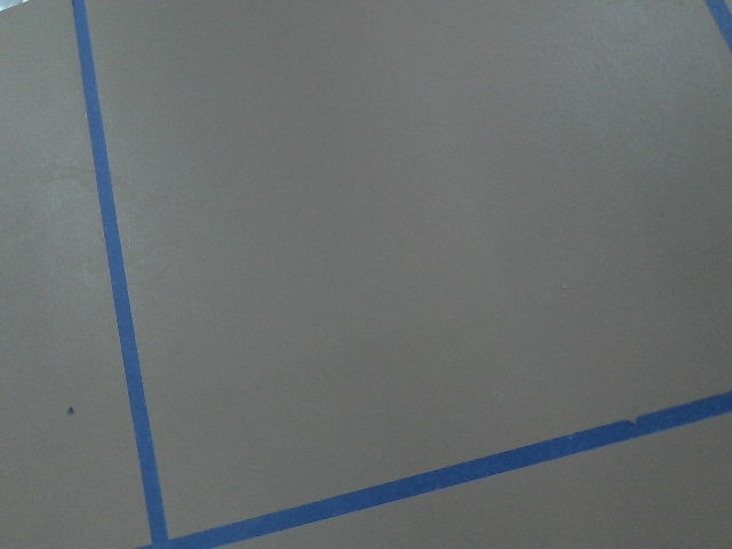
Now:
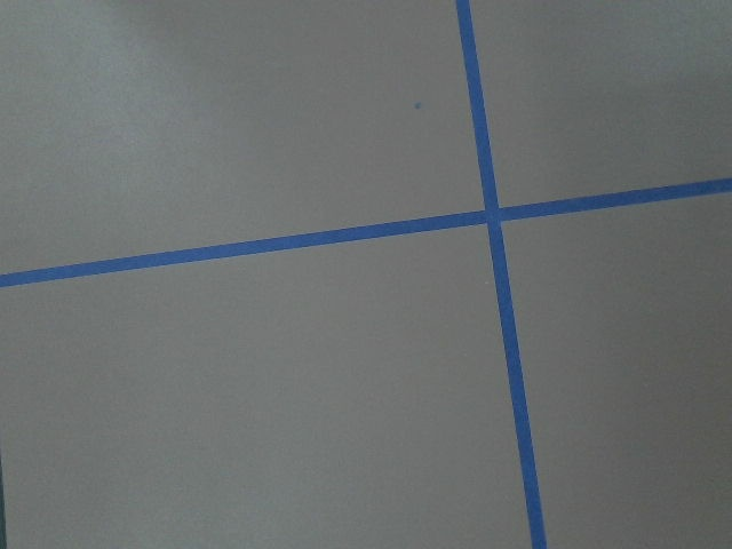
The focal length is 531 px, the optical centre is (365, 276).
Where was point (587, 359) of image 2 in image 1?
out of view
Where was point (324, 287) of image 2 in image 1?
out of view
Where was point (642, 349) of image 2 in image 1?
out of view
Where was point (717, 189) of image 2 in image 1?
[440, 480]
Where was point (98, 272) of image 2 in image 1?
out of view
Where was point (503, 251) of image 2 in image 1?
out of view
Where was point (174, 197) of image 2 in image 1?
out of view
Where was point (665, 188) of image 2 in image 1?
[373, 485]
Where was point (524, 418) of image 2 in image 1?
out of view
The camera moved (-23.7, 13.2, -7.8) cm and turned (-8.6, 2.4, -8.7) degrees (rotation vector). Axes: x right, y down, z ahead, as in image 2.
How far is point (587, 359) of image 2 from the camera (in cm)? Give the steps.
In image 1: out of view, so can't triangulate
Depth ≈ 37.9 cm
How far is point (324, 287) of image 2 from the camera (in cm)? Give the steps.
In image 1: out of view, so can't triangulate
Depth ≈ 39.8 cm
